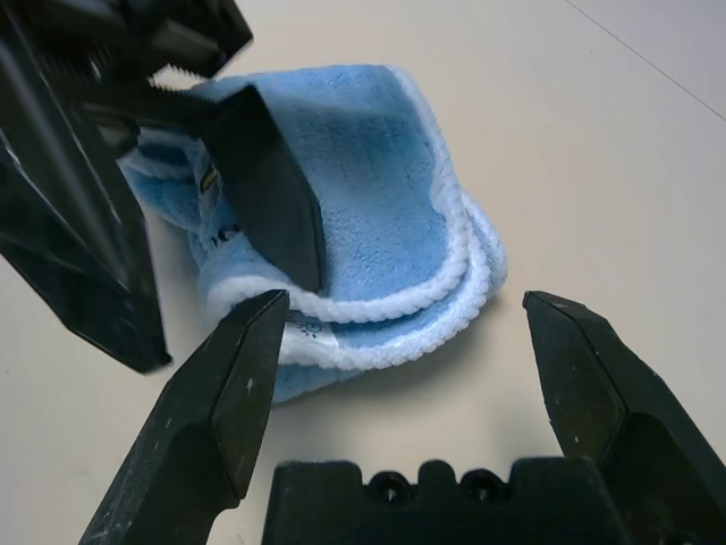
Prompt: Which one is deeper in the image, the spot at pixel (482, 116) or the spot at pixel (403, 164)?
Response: spot at pixel (482, 116)

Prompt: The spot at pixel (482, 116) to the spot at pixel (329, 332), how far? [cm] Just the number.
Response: 19.7

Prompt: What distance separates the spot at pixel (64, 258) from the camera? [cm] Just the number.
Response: 8.0

